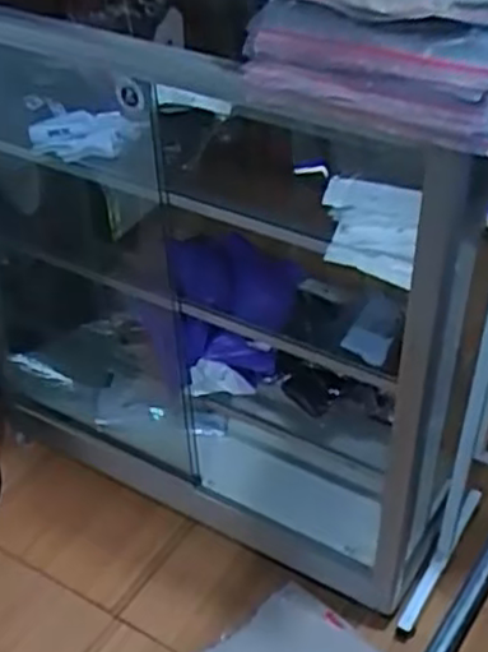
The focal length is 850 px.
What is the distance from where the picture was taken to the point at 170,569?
5.407ft

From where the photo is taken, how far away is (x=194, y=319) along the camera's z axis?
1441 mm

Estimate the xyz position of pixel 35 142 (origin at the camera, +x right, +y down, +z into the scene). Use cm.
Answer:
(-32.0, -27.9, 133.5)

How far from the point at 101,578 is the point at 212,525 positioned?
0.797 ft

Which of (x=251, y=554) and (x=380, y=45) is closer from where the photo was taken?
(x=380, y=45)

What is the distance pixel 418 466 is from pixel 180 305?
1.617 feet

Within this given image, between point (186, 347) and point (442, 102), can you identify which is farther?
point (186, 347)

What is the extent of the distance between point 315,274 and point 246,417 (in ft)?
0.984

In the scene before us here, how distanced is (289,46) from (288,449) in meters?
0.877

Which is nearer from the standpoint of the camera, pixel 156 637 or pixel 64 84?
pixel 64 84

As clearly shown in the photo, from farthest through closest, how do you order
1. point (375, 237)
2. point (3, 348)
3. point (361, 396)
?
point (3, 348)
point (361, 396)
point (375, 237)

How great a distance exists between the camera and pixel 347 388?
142.6 cm

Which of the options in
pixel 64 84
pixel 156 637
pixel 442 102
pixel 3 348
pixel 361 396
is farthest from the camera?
pixel 3 348

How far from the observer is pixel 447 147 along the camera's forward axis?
3.012 ft

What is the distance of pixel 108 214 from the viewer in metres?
2.042

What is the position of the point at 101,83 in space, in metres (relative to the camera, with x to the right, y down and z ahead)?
(-0.194, -0.327, 1.189)

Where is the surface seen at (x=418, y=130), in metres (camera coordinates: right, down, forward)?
(0.185, -0.205, 0.926)

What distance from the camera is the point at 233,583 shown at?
5.309ft

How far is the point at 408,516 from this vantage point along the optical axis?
1519 mm

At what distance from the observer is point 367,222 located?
42.81 inches

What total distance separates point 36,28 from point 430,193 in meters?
0.540

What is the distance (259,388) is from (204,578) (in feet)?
1.331

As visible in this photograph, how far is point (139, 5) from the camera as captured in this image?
1.246m
